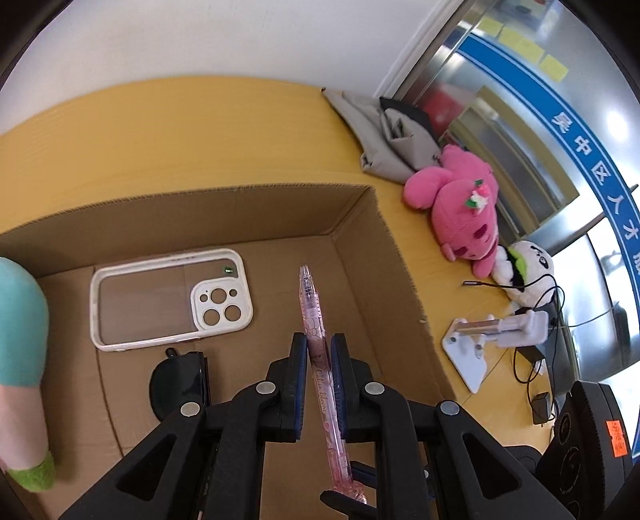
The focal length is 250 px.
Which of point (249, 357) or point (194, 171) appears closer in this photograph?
point (249, 357)

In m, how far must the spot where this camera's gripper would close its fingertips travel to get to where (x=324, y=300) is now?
0.137

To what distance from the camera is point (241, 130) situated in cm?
36.4

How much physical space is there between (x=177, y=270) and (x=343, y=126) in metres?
0.472

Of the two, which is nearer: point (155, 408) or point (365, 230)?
point (155, 408)

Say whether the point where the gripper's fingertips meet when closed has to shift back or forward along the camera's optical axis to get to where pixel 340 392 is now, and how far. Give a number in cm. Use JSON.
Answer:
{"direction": "back", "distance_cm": 5.5}

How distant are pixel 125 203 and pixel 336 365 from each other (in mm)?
203

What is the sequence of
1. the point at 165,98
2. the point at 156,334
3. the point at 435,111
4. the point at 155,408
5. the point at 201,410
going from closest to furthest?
the point at 201,410, the point at 155,408, the point at 156,334, the point at 165,98, the point at 435,111

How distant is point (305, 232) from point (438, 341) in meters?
0.234

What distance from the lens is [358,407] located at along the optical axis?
68 mm

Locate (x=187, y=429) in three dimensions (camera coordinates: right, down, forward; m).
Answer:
(-0.037, 0.044, 0.051)

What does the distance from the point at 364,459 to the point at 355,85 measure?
33.76 inches

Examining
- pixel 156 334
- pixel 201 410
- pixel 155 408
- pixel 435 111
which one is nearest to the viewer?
pixel 201 410

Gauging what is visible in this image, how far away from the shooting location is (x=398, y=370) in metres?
0.238

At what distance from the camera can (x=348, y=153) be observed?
434 millimetres

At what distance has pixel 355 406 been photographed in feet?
0.223

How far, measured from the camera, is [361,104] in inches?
22.06

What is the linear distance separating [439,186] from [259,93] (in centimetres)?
45.1

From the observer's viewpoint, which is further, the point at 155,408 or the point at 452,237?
the point at 452,237

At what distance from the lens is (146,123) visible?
30.1cm

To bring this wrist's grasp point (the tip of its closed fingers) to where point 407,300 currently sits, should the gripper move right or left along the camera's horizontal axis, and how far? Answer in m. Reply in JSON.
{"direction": "right", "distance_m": 0.088}

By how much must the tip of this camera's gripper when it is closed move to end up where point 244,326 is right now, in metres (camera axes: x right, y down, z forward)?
(-0.066, 0.015, 0.081)

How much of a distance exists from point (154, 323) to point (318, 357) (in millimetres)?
174

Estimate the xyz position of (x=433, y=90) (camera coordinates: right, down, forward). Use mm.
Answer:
(411, -645, 620)

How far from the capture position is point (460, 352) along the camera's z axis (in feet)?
0.974

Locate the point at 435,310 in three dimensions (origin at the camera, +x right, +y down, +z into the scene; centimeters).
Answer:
(17.3, 5.6, 32.6)

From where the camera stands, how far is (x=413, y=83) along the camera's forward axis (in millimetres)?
594
